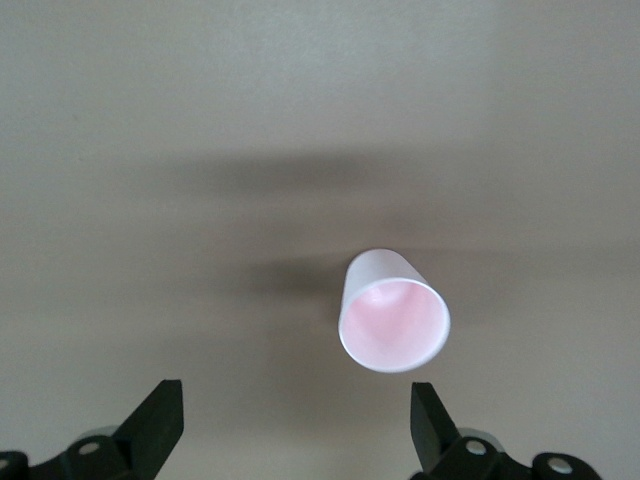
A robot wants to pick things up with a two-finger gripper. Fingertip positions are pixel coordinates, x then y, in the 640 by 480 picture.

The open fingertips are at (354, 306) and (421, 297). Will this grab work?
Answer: No

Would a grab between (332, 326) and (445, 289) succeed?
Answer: Yes

